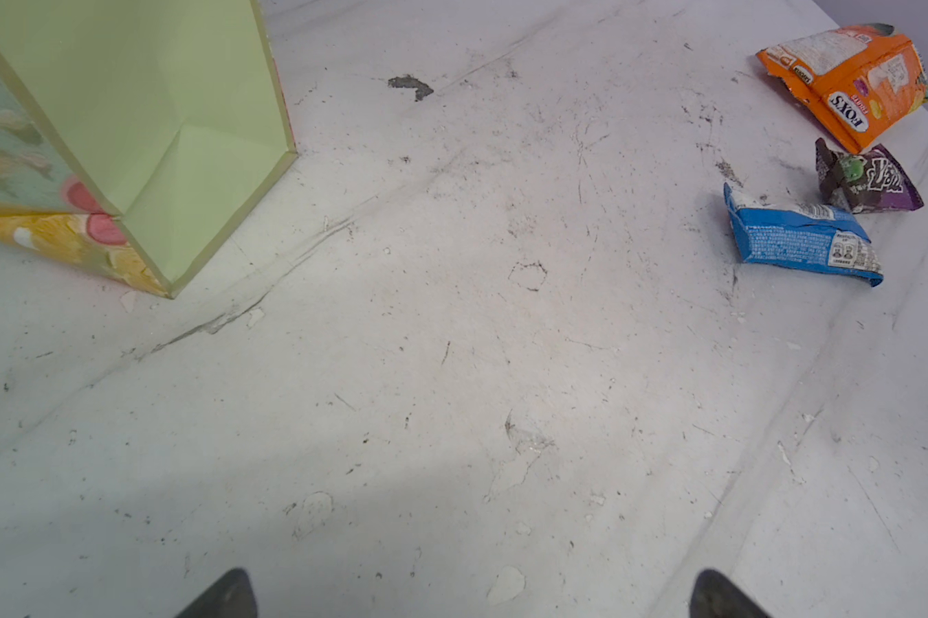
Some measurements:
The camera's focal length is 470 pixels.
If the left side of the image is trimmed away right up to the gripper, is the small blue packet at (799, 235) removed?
no
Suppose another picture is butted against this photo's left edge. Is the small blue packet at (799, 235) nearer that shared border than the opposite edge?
no
